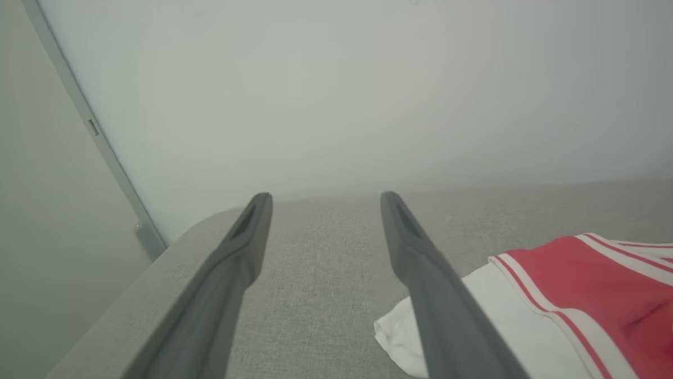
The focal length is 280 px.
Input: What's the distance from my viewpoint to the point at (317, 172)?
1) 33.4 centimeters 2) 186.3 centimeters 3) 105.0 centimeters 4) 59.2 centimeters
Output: 4) 59.2 centimeters
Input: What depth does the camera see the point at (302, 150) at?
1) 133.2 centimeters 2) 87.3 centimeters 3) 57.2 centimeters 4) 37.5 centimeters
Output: 3) 57.2 centimeters
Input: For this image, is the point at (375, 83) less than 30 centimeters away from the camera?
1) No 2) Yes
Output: 1) No
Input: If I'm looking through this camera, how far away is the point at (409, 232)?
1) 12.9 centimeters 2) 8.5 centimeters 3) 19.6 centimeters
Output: 2) 8.5 centimeters
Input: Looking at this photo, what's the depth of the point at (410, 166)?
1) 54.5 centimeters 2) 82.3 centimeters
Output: 1) 54.5 centimeters
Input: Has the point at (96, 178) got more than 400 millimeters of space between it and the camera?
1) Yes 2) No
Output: 1) Yes
